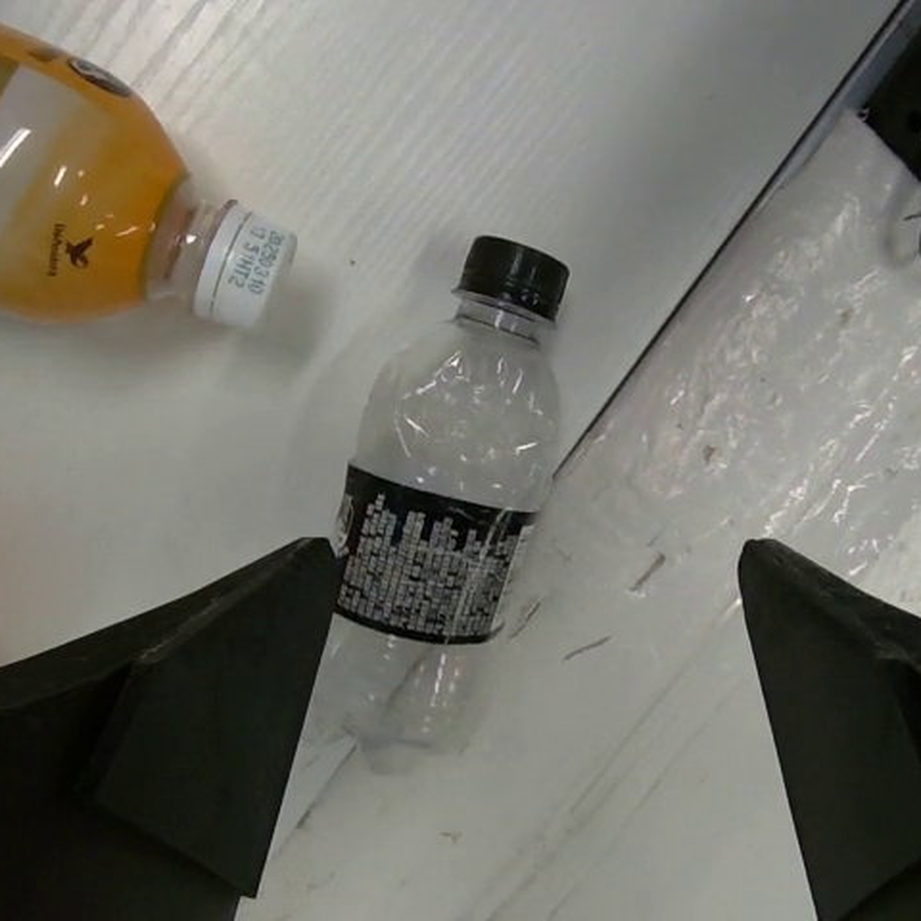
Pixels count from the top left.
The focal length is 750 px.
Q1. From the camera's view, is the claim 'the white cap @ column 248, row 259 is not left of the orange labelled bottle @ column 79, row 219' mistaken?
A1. no

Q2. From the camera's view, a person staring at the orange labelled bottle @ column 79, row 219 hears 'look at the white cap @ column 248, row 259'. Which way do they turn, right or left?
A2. right

